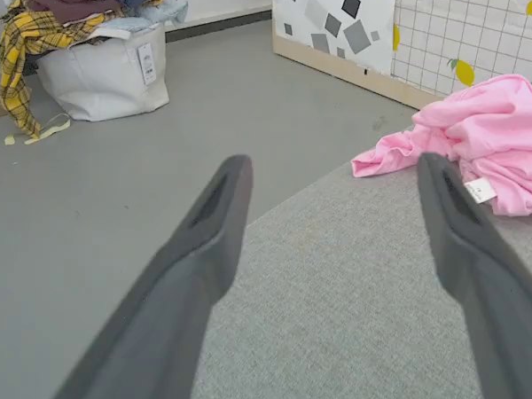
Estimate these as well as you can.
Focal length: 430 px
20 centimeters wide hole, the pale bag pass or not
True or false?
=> false
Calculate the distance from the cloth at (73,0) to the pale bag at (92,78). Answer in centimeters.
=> around 21.5 centimeters
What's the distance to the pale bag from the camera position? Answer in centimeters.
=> around 119.3 centimeters
